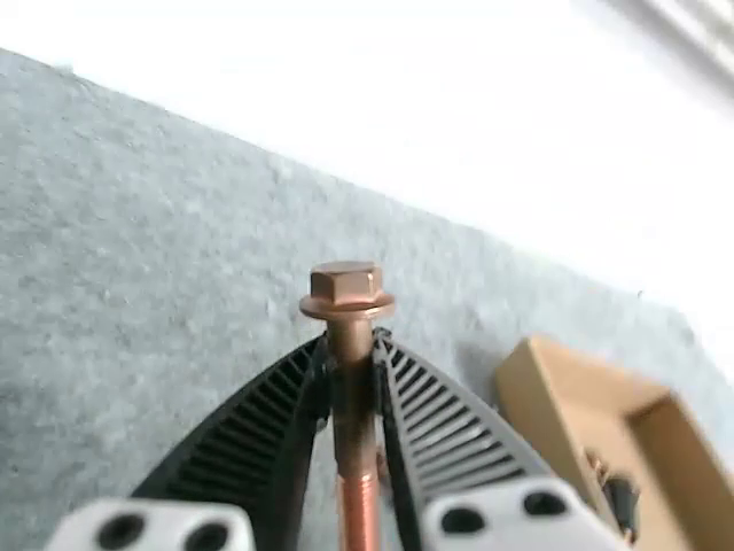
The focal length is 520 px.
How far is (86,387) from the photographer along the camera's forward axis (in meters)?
0.204

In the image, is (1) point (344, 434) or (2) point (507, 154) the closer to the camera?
(1) point (344, 434)

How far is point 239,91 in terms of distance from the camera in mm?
394

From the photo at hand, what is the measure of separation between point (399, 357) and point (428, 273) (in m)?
0.296

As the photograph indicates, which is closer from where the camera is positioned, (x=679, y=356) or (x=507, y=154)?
(x=507, y=154)

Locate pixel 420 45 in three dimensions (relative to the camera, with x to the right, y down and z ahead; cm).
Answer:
(4.2, -17.9, 40.3)

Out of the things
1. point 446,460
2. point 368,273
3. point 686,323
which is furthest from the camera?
point 686,323

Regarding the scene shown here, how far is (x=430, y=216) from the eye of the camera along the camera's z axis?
50.1 centimetres

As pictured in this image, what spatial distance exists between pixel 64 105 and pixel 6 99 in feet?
0.109

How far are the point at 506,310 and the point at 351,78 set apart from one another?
22.8 cm

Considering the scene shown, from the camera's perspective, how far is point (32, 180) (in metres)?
0.269

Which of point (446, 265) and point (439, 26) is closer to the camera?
point (439, 26)

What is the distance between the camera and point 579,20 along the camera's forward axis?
42.1cm

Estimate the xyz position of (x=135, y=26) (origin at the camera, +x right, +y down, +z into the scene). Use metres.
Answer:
(-0.156, -0.168, 0.350)

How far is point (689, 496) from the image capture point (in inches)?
14.08

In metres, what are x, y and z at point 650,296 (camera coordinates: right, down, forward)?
(0.380, 0.028, 0.696)

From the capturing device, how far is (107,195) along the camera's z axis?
29.0 centimetres

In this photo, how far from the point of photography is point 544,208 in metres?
0.550

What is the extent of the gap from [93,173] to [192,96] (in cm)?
12.2

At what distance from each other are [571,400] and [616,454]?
0.045 meters

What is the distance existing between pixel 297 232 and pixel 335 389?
24.7 centimetres

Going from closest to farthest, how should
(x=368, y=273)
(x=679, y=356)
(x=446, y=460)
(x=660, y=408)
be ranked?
1. (x=446, y=460)
2. (x=368, y=273)
3. (x=660, y=408)
4. (x=679, y=356)

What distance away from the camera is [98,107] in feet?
1.141
